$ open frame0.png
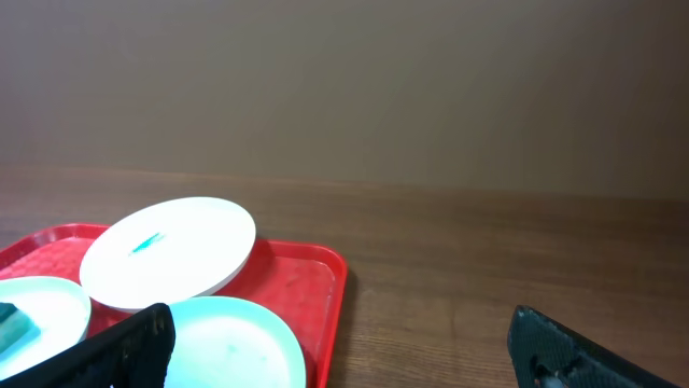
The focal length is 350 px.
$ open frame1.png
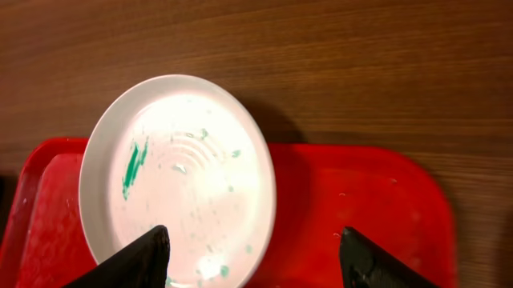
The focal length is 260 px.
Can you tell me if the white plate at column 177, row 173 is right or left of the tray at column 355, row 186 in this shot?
left
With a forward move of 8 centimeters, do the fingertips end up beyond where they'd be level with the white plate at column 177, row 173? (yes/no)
no
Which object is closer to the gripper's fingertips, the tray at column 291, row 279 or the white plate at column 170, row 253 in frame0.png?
the tray
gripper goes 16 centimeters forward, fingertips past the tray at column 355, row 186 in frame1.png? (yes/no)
yes
